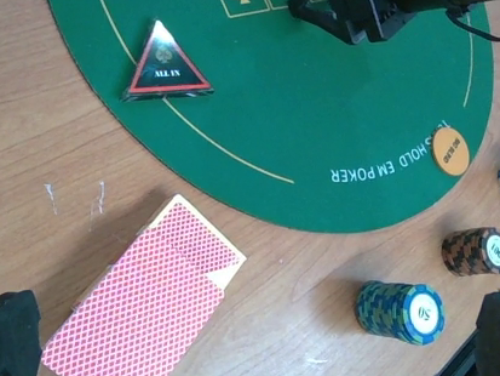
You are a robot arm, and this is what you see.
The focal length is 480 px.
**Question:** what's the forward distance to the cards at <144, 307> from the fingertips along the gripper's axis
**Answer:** Roughly 135 millimeters.

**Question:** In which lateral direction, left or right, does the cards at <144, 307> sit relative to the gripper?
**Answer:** Left.

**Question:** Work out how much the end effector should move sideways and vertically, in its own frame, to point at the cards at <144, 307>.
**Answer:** Left 64 millimeters, down 123 millimeters.

